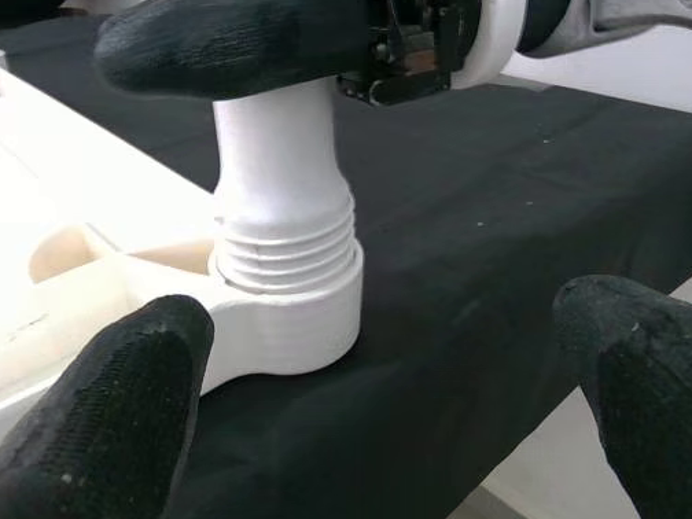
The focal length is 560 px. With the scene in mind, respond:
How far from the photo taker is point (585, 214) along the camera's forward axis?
1.202ft

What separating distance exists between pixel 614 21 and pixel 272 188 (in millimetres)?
123

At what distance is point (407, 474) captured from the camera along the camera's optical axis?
0.26m

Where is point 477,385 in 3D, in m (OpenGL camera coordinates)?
(0.065, -0.062, -0.277)

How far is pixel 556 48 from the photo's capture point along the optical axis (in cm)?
17.5

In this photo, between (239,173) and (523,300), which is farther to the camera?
(523,300)

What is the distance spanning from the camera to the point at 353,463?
0.23 metres

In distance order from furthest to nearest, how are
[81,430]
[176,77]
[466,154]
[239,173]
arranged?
[466,154], [239,173], [176,77], [81,430]

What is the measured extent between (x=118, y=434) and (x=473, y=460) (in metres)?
0.25

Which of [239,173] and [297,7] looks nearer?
[297,7]

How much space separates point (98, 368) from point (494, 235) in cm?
29.8

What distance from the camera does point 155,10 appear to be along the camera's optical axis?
127mm

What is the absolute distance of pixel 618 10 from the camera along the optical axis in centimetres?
16.9

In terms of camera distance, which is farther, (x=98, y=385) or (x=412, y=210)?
(x=412, y=210)

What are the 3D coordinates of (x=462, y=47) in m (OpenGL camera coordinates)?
(0.033, 0.060, -0.156)

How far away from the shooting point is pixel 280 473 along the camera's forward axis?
0.716ft

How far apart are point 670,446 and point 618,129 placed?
0.47m

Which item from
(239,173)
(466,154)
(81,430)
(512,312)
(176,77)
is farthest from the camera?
(466,154)

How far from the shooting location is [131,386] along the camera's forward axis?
0.07 meters

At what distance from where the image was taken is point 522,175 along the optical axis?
414 millimetres

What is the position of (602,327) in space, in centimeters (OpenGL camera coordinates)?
(3.9, -1.0, -8.5)

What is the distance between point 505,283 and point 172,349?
25.4cm

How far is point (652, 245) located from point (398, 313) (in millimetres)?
243
